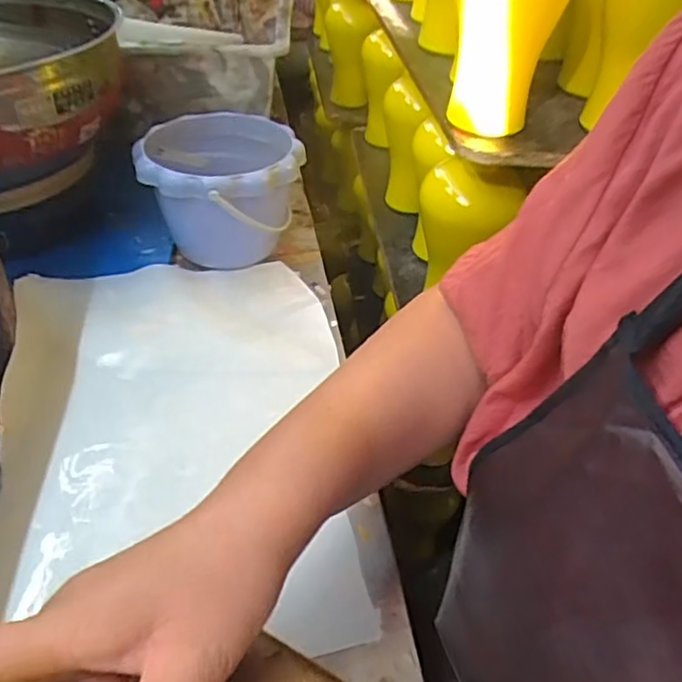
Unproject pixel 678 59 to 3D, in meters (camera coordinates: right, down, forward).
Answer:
(0.127, -0.105, 0.241)

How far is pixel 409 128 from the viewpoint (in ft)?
2.759

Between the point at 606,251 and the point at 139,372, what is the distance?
392mm

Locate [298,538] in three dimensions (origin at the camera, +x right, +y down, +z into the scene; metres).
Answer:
(-0.018, 0.083, 0.270)

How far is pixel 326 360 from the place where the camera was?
554mm

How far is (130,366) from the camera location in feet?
1.757

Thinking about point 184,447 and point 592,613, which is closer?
point 592,613

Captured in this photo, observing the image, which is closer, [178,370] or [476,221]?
[178,370]

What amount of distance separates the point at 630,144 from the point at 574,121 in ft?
1.206

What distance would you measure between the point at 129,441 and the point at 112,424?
2.1cm

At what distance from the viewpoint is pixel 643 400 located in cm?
21.5

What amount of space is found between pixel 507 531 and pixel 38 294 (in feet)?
1.572

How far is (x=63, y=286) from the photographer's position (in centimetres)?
60.0

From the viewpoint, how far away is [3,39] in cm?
73.8

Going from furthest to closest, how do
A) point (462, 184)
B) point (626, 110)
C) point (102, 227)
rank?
point (102, 227), point (462, 184), point (626, 110)

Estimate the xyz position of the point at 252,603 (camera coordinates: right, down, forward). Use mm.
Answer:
(-34, 99, 243)

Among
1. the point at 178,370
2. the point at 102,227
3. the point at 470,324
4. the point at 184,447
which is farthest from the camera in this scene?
the point at 102,227

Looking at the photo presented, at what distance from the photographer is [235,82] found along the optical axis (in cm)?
81.0

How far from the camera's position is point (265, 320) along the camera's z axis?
599 millimetres

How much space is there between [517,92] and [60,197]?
17.32 inches

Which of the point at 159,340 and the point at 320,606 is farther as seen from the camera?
the point at 159,340

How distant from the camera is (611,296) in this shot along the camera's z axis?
0.253 m

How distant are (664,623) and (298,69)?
6.420 ft
